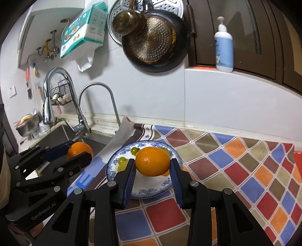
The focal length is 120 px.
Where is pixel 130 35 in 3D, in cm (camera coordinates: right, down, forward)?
(-6.7, -28.7, 26.7)

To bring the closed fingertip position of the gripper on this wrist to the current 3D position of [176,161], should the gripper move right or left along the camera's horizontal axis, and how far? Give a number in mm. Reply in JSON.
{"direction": "right", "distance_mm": 22}

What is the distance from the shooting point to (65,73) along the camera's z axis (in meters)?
0.36

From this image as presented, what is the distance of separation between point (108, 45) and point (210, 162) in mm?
571

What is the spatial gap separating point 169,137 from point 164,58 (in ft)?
0.90

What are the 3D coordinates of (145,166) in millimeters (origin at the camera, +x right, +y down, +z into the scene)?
(-7, 35, 110)

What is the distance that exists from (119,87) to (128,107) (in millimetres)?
97

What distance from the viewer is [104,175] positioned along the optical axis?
31.2 centimetres

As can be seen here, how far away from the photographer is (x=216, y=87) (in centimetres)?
30.4

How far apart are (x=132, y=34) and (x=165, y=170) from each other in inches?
14.27

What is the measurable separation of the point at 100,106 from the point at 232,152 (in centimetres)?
62.7

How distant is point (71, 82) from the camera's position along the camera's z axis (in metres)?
0.42

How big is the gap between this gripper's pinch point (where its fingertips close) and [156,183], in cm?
17.5

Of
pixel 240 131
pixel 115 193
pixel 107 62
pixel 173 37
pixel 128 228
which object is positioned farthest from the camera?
pixel 107 62

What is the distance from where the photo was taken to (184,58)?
0.29 m

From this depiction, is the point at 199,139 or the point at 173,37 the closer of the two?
the point at 173,37

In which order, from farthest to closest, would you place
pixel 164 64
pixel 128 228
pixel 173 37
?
pixel 164 64, pixel 173 37, pixel 128 228

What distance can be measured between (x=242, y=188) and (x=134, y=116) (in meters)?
0.48

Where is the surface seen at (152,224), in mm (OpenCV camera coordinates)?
(0, 198, 186)

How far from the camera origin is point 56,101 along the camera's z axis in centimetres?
53.8

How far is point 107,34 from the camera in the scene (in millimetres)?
327

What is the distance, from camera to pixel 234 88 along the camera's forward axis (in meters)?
0.28

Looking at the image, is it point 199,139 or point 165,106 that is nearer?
point 199,139

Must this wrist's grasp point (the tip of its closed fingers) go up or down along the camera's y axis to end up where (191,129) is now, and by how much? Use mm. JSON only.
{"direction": "up", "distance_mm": 40}

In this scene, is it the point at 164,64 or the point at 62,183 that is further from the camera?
the point at 164,64

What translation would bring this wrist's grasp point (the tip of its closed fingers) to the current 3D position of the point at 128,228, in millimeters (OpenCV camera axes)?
(-53, 172, 50)

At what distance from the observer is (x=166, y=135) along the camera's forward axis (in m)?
0.43
